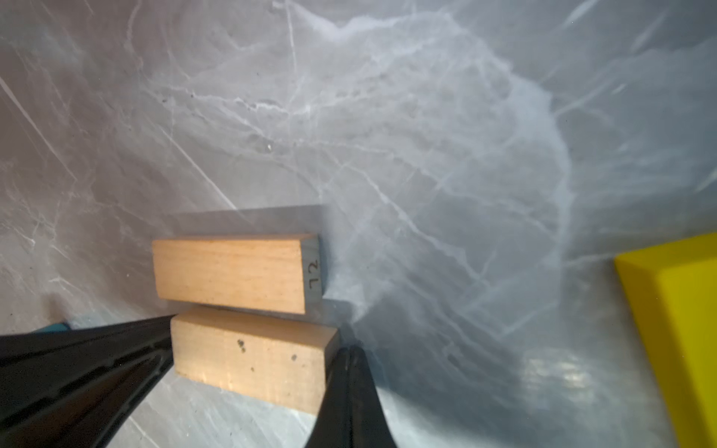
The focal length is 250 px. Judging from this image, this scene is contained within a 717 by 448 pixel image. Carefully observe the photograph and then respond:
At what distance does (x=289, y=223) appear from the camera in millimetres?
102

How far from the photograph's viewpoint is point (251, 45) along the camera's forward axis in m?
0.101

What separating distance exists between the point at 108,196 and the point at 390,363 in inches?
6.68

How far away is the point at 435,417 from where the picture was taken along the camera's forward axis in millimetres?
89

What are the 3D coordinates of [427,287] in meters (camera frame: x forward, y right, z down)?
(0.086, 0.026, 0.023)

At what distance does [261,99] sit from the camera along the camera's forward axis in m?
0.102

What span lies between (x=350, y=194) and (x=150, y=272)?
0.395ft

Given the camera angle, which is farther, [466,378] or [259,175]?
[259,175]

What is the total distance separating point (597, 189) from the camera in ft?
0.225

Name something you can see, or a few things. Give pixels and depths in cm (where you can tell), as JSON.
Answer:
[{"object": "numbered tan bar", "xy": [232, 271], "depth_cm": 9.6}, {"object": "yellow block", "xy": [674, 329]}]

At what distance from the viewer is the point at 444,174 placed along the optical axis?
8.1 cm

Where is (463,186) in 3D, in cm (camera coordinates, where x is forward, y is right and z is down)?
(8.0, 3.6, -0.9)

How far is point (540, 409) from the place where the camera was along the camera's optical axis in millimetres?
78

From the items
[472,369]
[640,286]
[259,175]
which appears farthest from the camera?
[259,175]

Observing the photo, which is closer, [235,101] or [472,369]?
[472,369]

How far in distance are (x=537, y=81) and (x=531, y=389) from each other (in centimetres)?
8.7

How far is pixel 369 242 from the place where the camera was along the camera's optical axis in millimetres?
92

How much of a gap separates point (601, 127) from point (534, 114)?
16 millimetres
